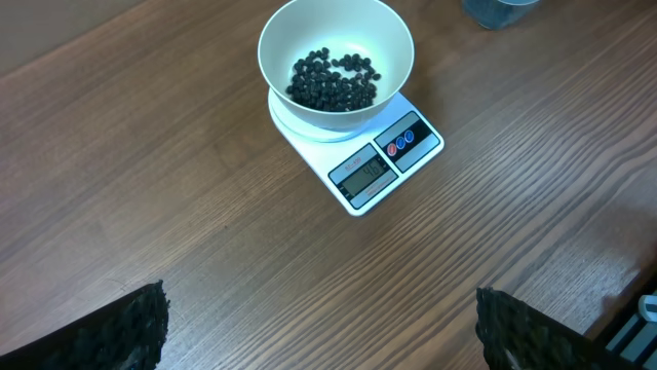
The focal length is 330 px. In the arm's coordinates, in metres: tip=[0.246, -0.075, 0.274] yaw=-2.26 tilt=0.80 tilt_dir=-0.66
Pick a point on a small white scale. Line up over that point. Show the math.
Small white scale: pixel (363, 159)
Going straight down, the gripper lands at: (336, 304)
Error right in the image ~ 0.033 m
Error up in the image ~ 0.162 m
Image right, in the arm's axes = (cos(yaw), sin(yaw)) = (cos(-2.26), sin(-2.26)) = (-0.636, -0.772)
Image up, in the arm's axes = (-sin(yaw), cos(yaw)) = (0.772, -0.636)
Move = error right * image right + error up * image up = 0.033 * (-0.636, -0.772) + 0.162 * (0.772, -0.636) = (0.104, -0.129) m
New position = tip + move = (0.246, -0.075) + (0.104, -0.129) = (0.350, -0.204) m
Distance to move = sqrt(0.104**2 + (-0.129)**2) = 0.166 m
Lined up before the move (within 0.02 m)? 0.166 >= 0.02, so no
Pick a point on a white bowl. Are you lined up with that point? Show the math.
White bowl: pixel (350, 26)
Going straight down, the gripper lands at: (336, 304)
Error right in the image ~ 0.018 m
Error up in the image ~ 0.323 m
Image right, in the arm's axes = (cos(yaw), sin(yaw)) = (cos(-2.26), sin(-2.26)) = (-0.636, -0.772)
Image up, in the arm's axes = (-sin(yaw), cos(yaw)) = (0.772, -0.636)
Move = error right * image right + error up * image up = 0.018 * (-0.636, -0.772) + 0.323 * (0.772, -0.636) = (0.238, -0.219) m
New position = tip + move = (0.246, -0.075) + (0.238, -0.219) = (0.484, -0.294) m
Distance to move = sqrt(0.238**2 + (-0.219)**2) = 0.323 m
Lined up (within 0.02 m)? 0.323 >= 0.02, so no
